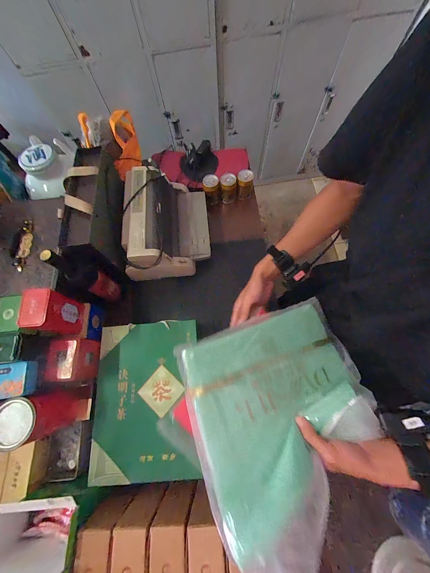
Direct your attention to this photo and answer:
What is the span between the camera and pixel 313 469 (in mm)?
329

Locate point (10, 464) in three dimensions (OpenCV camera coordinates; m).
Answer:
(-0.486, 0.426, 0.513)

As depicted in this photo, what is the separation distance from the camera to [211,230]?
0.90m

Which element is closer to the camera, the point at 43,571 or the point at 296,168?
the point at 43,571

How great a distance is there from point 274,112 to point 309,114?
252 mm

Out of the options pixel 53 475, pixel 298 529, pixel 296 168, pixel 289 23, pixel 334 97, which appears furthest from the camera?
pixel 296 168

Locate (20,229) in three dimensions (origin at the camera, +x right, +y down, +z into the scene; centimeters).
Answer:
(-52.1, -15.3, 57.8)

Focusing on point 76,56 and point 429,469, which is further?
point 76,56

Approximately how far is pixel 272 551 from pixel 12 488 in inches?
23.35

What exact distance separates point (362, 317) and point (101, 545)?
2.175ft

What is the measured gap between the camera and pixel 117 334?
2.028ft

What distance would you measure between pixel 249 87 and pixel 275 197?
2.339ft

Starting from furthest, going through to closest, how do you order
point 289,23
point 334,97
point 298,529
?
point 334,97, point 289,23, point 298,529

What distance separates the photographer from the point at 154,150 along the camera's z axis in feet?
6.65

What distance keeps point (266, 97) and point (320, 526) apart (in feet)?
5.54

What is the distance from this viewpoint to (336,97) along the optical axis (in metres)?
1.16

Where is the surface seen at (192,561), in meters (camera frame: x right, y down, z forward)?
(-0.041, 0.500, 0.391)

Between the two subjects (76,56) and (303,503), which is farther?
(76,56)

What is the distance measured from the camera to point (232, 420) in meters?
0.36

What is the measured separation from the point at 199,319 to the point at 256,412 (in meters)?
0.39

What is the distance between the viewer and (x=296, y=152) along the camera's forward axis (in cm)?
145.3

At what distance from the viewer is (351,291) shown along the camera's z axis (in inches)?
17.71

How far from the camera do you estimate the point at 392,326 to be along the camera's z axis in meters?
0.40
